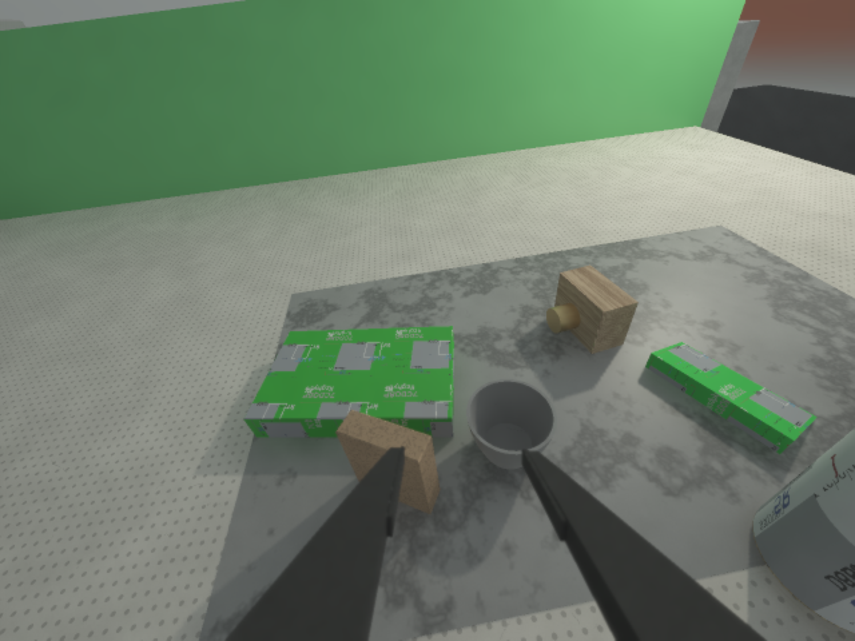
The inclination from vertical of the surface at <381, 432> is 90 degrees.
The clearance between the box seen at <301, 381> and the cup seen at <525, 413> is 14 millimeters.
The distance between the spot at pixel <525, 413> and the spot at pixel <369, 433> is 125 millimeters.
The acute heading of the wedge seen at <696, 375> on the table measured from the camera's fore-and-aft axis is 26 degrees.
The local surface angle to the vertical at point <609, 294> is 90 degrees.
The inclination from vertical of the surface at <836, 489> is 0 degrees.
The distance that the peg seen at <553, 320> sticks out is 21 millimeters.
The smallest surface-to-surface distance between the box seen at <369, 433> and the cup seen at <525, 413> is 31 millimeters.
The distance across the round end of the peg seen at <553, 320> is 25 millimeters.
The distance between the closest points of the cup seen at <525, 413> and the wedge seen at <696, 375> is 122 millimeters.
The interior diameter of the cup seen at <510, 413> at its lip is 56 millimeters.
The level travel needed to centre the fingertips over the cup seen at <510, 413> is 96 millimeters.
